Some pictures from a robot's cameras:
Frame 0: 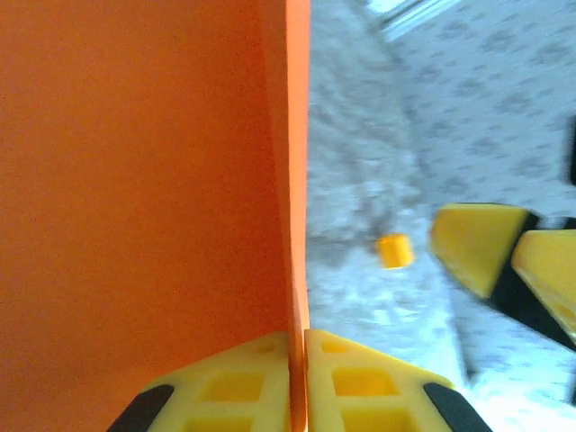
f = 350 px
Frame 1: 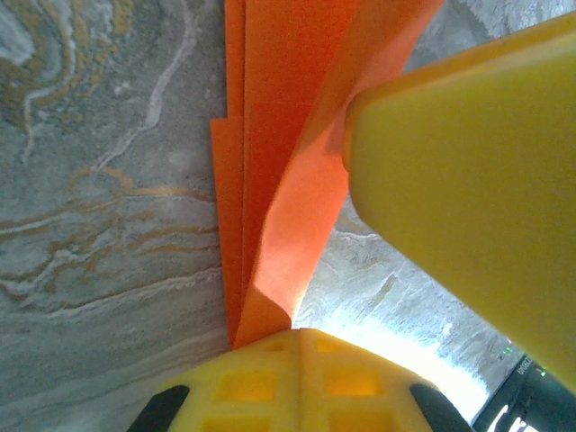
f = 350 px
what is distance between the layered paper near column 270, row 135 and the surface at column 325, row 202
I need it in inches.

0.8 in

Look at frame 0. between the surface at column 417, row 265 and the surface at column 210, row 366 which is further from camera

The surface at column 417, row 265

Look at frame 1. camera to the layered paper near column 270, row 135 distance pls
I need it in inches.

2.9 in

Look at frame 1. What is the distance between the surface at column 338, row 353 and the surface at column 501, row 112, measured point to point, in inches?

2.3 in

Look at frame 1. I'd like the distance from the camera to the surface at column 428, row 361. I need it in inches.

7.0 in

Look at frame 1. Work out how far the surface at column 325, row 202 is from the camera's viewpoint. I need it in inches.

3.2 in

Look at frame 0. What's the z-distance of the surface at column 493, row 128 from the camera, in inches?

24.6 in

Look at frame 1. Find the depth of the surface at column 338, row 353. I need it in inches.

3.0 in

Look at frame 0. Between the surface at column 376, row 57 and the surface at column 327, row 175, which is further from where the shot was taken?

The surface at column 376, row 57

